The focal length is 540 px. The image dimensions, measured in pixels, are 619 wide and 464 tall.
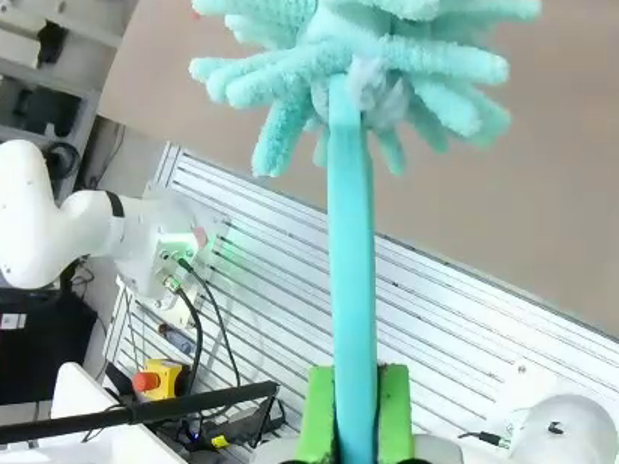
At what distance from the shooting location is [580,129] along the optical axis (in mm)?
560

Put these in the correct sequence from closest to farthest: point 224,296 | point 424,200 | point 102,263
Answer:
point 424,200 → point 224,296 → point 102,263

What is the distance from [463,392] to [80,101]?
2.261 m

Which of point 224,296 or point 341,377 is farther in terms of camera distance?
point 224,296

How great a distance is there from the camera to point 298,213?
3.051 feet

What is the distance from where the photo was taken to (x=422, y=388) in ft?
2.531

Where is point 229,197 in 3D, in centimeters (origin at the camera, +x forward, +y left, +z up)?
(101.8, 15.2, 6.6)

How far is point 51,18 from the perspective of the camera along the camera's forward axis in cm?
202.6

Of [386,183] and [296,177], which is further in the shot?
[296,177]

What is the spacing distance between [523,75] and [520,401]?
0.436 metres

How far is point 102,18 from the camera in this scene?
2.682 meters

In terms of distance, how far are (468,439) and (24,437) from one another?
585 millimetres

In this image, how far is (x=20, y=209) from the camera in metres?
0.741

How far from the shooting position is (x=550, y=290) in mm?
562

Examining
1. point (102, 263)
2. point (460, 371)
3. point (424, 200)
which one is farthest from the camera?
point (102, 263)

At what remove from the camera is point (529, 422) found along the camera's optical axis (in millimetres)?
590

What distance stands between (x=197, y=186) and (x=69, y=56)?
228.9 centimetres

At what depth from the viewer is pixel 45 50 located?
2.867m

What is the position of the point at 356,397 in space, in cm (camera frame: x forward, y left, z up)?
(11.7, -1.0, -3.7)

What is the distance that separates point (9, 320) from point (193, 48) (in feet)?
5.466

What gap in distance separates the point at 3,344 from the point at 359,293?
2.336 metres

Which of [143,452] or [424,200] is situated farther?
[143,452]

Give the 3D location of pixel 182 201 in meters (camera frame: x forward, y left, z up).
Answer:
(1.052, 0.251, 0.061)
